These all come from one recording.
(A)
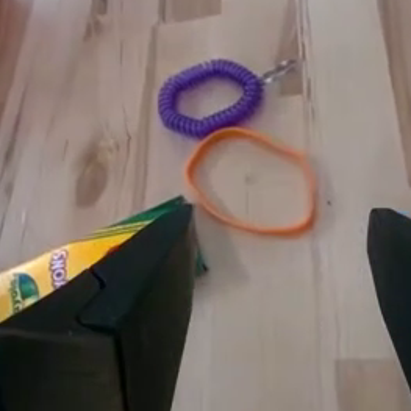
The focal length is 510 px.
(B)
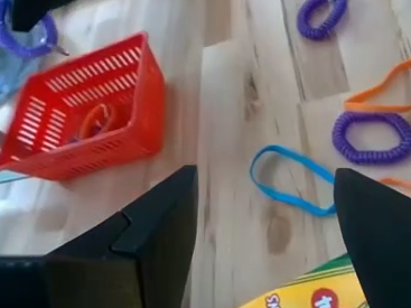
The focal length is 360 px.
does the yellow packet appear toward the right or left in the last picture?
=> right
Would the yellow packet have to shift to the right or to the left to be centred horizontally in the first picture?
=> right
